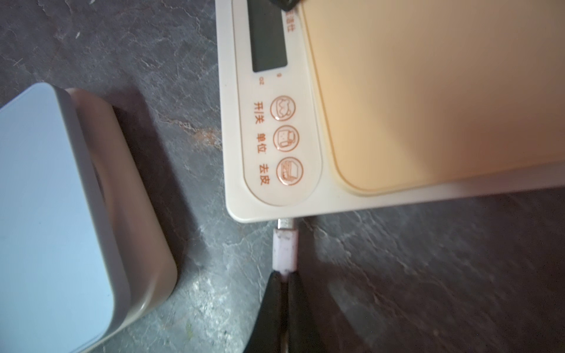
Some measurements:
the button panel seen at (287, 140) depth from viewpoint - 9.1 cm
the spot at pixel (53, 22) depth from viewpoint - 16.4 cm
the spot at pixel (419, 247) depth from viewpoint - 9.5 cm
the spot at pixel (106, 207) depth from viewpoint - 9.4 cm
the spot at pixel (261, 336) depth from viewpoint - 6.1 cm
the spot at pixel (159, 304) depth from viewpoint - 10.8 cm
